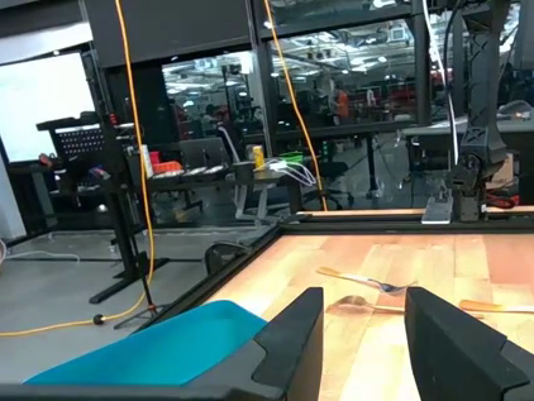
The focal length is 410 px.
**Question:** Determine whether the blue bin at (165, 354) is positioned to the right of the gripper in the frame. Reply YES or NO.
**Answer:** NO

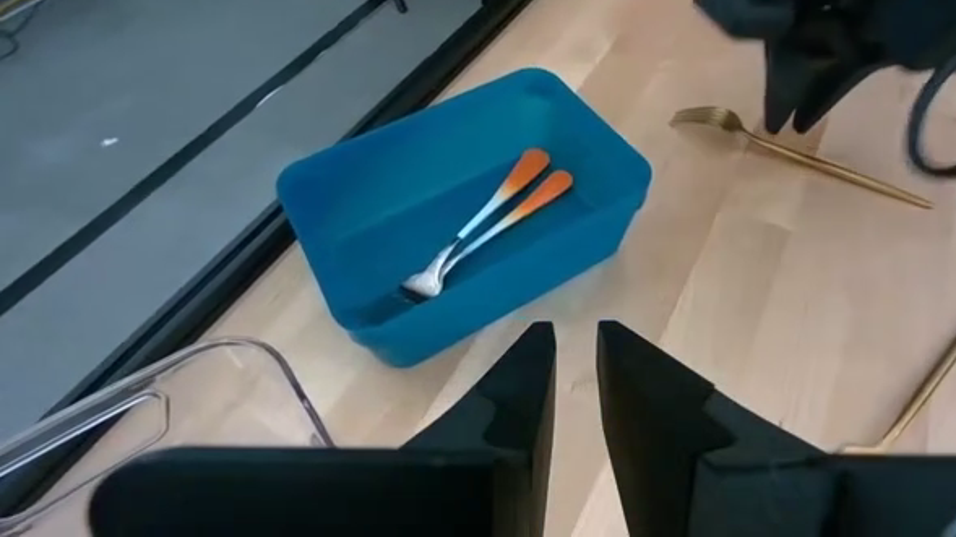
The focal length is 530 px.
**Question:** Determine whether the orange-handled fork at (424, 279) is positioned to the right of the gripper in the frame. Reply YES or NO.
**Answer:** NO

